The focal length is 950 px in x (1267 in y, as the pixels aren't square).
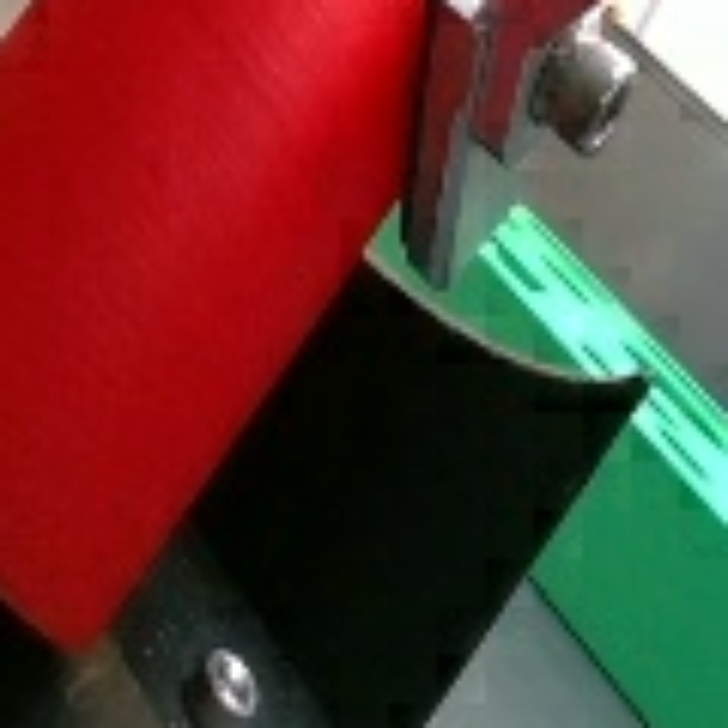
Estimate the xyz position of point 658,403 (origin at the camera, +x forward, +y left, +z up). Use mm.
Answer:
(353, -105, -10)

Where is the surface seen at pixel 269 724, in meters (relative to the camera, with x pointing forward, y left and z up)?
(0.154, 0.015, -0.043)

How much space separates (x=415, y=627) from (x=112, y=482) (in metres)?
0.069

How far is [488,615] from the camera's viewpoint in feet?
0.513

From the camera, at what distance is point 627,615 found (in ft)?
0.964

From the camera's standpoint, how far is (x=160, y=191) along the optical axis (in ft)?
0.329

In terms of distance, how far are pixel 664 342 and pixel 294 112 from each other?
1.596 feet

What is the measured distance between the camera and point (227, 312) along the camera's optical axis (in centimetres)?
10.6

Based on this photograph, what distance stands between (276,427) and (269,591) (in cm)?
2.2

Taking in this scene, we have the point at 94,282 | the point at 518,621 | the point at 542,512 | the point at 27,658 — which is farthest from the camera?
the point at 518,621

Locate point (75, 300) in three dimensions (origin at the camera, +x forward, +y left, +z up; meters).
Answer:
(0.100, 0.031, 0.005)

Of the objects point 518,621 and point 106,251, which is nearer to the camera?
point 106,251

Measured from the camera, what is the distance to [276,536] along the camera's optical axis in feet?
0.555

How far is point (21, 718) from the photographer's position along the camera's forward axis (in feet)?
0.389

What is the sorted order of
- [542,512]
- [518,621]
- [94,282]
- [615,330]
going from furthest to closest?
[615,330] > [518,621] > [542,512] > [94,282]

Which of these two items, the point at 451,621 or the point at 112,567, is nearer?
the point at 112,567

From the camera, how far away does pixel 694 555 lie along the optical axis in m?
0.286

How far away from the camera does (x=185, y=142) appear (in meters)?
0.101

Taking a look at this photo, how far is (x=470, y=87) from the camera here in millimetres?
110

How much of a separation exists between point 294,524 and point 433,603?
0.026 meters

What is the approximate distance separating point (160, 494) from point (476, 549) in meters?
0.061

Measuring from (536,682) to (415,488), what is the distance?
11.6 centimetres
